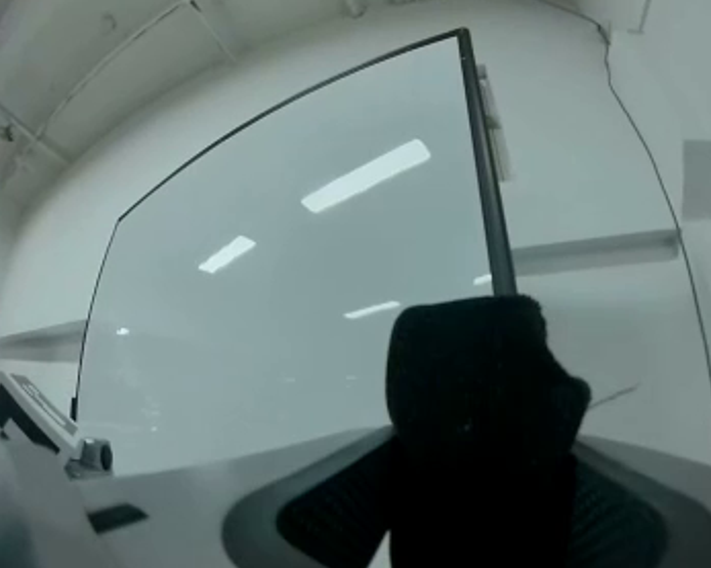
> distance from point <572, 357> to point <285, 413>?
A: 21.7 inches
B: 7.3 inches
C: 37.5 inches
D: 12.5 inches
A: 21.7 inches
> Need depth of point <253, 199> from the camera.
A: 20.0 inches
B: 4.3 inches
C: 2.0 inches
D: 9.3 inches
A: 20.0 inches
> From the camera, how far is point <244, 130>?
A: 25.6 inches
B: 55.7 inches
A: 25.6 inches
> What's the spatial distance between point <613, 128> and point <392, 101>?
A: 14.9 inches
B: 8.3 inches
C: 26.8 inches
D: 48.3 inches
C: 26.8 inches
> Let me know the depth of point <392, 101>.
A: 4.8 inches
B: 8.9 inches
C: 16.5 inches
C: 16.5 inches
